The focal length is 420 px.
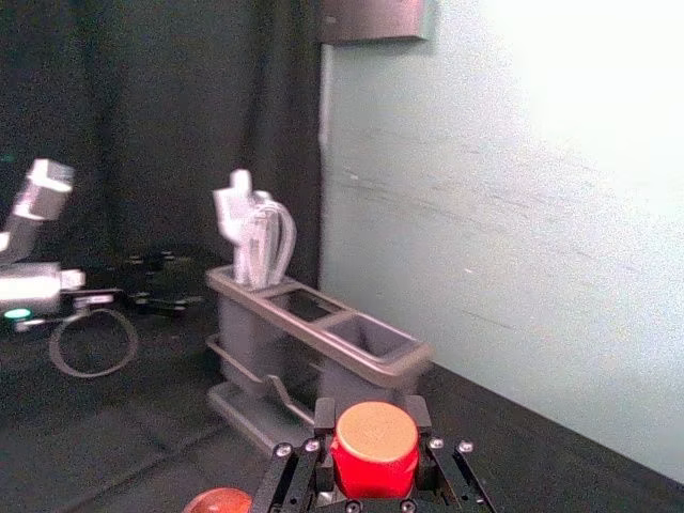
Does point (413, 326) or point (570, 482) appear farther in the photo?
point (413, 326)

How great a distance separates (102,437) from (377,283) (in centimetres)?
70.7

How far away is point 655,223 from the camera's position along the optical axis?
0.64 m

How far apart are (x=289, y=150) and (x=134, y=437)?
2.430ft

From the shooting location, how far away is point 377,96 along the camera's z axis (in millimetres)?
920

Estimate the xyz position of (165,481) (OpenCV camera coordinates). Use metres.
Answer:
(-0.158, 0.201, 0.375)

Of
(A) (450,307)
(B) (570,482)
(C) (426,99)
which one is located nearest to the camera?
(B) (570,482)

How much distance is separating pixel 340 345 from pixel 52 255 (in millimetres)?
754

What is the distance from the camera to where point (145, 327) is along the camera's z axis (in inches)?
24.15

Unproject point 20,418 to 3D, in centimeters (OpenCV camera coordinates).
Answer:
(-32.8, 16.5, 42.6)

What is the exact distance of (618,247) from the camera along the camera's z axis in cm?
68.1

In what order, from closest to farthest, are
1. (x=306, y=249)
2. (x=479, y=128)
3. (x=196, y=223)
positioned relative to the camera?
(x=479, y=128)
(x=196, y=223)
(x=306, y=249)

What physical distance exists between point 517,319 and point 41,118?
3.083ft

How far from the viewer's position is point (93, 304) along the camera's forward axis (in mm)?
467

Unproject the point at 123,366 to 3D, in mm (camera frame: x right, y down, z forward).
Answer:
(-272, 136, 522)

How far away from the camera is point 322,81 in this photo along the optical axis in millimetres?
984

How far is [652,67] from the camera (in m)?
0.60

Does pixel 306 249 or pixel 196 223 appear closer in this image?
pixel 196 223

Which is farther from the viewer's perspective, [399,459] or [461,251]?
[461,251]

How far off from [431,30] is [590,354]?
672mm

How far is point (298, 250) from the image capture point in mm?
1094

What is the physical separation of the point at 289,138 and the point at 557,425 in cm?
79.4

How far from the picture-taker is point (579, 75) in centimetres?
66.5
